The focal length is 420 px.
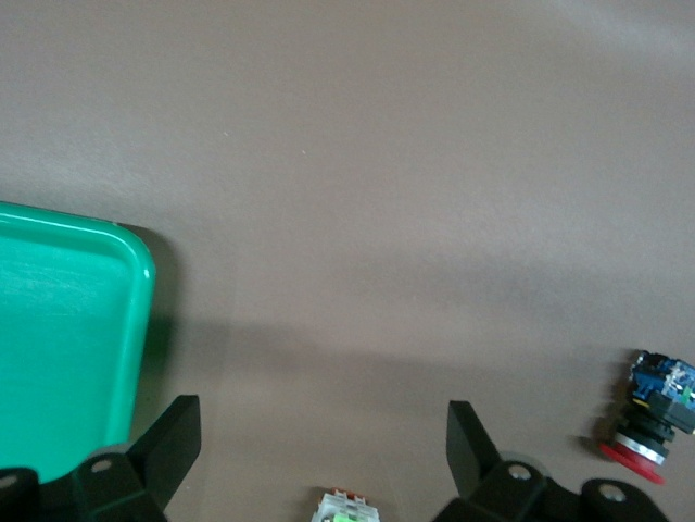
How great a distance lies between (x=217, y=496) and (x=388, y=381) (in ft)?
0.439

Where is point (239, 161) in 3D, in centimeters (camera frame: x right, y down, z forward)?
(-6.8, -6.4, 25.8)

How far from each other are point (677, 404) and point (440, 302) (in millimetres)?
163

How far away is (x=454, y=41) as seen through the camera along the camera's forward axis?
26.4 cm

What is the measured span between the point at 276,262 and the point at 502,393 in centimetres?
17.4

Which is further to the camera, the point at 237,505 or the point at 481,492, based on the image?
the point at 237,505

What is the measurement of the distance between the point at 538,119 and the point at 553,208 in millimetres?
59

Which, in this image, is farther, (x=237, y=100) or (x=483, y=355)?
(x=483, y=355)

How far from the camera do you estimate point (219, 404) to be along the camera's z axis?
0.267m

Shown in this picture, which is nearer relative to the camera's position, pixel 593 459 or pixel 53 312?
pixel 53 312

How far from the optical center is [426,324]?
0.902ft

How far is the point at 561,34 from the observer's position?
0.268 metres

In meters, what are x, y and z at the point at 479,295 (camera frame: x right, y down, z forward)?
(0.084, 0.019, 0.277)

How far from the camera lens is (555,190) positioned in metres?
0.276

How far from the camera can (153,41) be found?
249 millimetres

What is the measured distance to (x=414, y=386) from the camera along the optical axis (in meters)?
0.277

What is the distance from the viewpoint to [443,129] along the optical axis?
267 mm
